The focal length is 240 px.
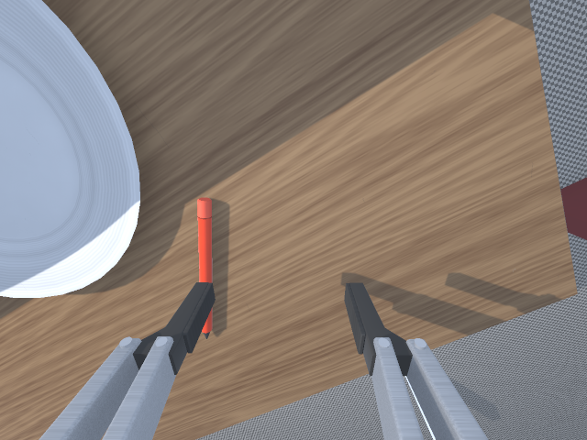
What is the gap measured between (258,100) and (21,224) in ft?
0.695

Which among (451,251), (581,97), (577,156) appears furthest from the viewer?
(577,156)

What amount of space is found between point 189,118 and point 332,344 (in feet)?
0.797

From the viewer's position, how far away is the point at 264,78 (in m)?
0.157

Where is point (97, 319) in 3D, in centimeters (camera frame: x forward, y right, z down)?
(23.4, -19.1, 9.7)

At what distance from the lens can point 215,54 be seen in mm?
152

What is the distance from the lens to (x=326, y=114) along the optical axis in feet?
0.544

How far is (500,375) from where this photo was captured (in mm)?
1675

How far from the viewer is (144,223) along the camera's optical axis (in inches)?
7.71

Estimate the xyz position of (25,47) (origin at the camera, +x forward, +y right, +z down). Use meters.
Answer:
(0.141, -0.158, -0.102)

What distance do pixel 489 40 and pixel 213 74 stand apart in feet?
0.577

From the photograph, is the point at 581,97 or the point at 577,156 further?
the point at 577,156

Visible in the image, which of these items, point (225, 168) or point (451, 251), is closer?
point (225, 168)

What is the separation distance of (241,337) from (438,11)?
30.0 cm

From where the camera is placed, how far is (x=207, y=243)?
193mm

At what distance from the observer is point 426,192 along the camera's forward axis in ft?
0.615

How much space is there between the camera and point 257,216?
0.194 m

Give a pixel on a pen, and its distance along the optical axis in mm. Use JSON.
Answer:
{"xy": [205, 250], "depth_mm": 194}
